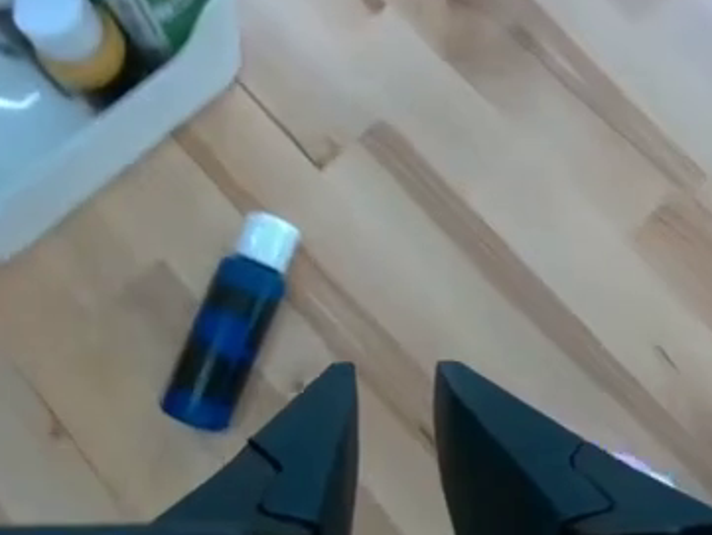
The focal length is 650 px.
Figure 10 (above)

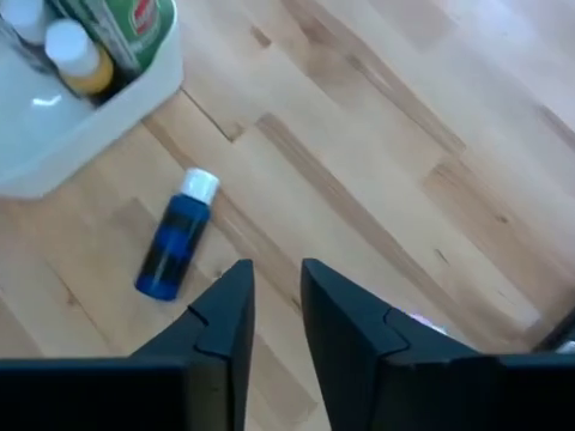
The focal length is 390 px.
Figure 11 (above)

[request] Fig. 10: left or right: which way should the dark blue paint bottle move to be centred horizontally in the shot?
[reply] right
